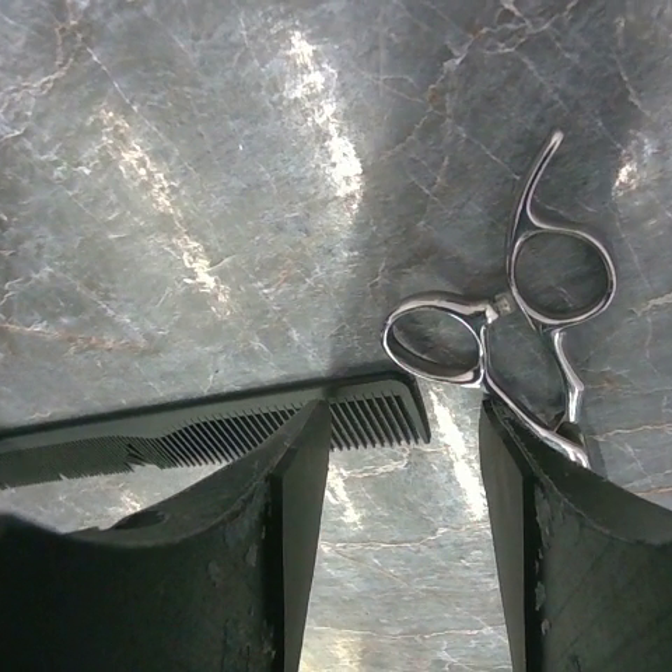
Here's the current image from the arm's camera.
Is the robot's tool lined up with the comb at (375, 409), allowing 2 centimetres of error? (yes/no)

Yes.

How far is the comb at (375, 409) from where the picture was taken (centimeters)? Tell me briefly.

Estimated at 15.6 centimetres.

